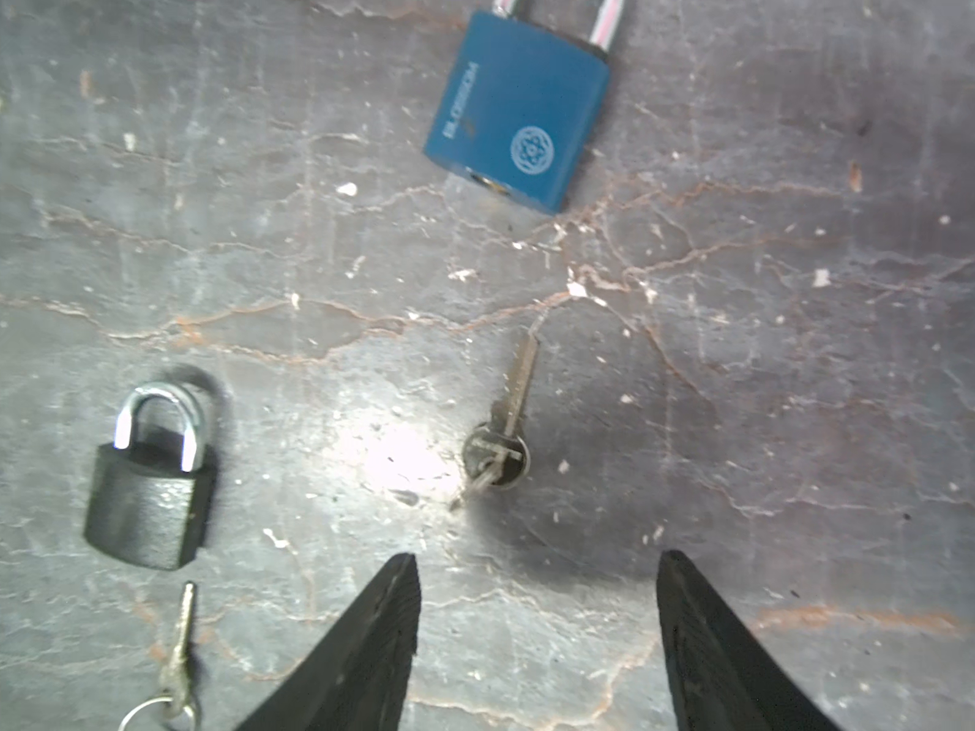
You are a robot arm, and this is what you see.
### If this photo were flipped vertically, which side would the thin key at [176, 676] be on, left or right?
Left

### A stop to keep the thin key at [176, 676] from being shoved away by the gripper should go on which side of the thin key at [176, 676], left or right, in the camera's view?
Left

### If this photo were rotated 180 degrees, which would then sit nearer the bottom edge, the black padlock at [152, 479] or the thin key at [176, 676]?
The black padlock

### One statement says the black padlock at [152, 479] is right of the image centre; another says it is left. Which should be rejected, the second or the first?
The first

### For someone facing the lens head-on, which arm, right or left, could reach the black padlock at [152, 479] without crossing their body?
Right

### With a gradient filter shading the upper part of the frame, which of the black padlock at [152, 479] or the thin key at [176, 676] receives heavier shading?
The black padlock

